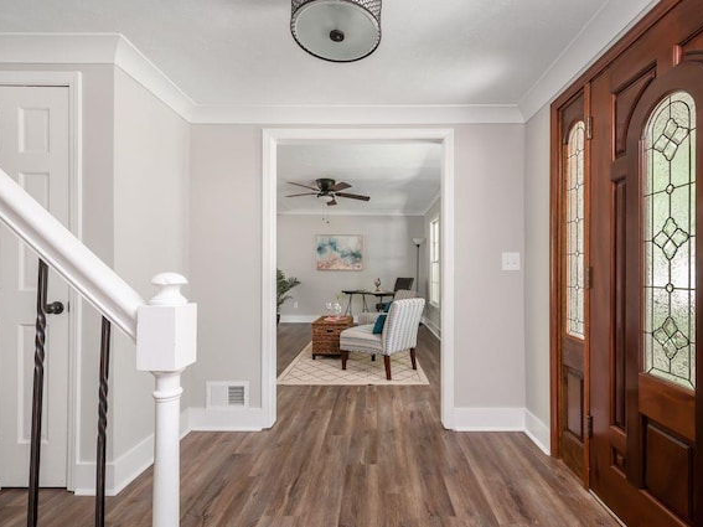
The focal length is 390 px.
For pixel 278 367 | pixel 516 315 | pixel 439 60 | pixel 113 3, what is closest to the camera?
pixel 113 3

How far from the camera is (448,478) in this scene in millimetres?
2151

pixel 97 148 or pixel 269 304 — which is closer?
pixel 97 148

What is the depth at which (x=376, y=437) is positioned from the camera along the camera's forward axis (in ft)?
8.75

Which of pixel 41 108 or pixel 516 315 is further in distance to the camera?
pixel 516 315

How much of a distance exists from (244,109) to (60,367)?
1986 mm

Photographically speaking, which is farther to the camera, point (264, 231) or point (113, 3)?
point (264, 231)

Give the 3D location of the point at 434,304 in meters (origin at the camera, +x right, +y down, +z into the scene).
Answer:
(1.48, 0.73, 6.96)

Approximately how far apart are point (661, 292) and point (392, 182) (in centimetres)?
431

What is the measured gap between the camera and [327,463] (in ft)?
7.62

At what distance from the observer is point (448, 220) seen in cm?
285

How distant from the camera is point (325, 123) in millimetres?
2836

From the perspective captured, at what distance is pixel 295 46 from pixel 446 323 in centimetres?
202

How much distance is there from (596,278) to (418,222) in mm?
6273

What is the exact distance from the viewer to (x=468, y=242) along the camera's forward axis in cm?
283

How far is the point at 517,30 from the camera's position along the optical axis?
195cm

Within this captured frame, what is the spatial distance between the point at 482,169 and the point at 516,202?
0.34 meters

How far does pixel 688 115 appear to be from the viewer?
144 cm

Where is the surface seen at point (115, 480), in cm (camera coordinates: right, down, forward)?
(-123, 113, 204)

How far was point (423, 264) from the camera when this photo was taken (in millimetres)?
8002

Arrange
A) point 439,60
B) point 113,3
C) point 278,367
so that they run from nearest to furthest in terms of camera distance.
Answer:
point 113,3
point 439,60
point 278,367

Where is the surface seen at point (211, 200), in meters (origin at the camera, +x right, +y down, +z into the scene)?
(-1.03, -0.46, 2.86)

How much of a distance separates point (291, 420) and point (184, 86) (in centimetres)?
247
